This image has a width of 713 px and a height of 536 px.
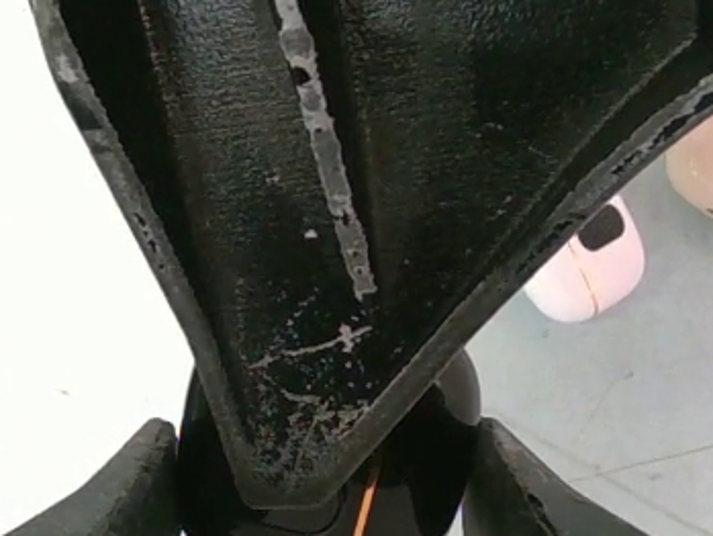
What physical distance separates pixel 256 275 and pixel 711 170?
26.0 centimetres

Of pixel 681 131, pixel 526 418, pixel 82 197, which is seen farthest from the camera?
pixel 526 418

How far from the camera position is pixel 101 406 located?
0.28m

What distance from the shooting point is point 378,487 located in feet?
0.41

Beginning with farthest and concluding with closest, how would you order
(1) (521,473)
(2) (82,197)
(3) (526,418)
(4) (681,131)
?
(3) (526,418) → (2) (82,197) → (1) (521,473) → (4) (681,131)

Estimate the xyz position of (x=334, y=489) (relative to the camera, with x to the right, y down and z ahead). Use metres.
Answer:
(-0.003, 0.031, 0.120)

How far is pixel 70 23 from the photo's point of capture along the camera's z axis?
83 millimetres

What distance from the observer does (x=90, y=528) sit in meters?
0.09

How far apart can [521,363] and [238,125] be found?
0.24 meters

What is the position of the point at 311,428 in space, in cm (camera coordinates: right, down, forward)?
(-0.6, 2.1, 11.3)

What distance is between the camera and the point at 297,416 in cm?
11.2

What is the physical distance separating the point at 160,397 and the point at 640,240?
0.569 feet

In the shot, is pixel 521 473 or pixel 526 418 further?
pixel 526 418

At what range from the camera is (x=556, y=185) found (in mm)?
90

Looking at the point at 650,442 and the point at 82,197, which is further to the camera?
the point at 650,442

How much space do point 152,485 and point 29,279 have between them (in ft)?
0.61

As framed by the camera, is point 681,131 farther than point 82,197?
No

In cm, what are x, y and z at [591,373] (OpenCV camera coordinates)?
(8.5, 3.9, 32.2)

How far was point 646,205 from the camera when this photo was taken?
335 mm

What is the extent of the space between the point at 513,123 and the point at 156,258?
0.141 ft

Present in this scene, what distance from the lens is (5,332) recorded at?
0.27 metres

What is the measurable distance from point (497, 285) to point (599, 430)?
241 mm

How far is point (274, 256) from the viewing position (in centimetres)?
10.2
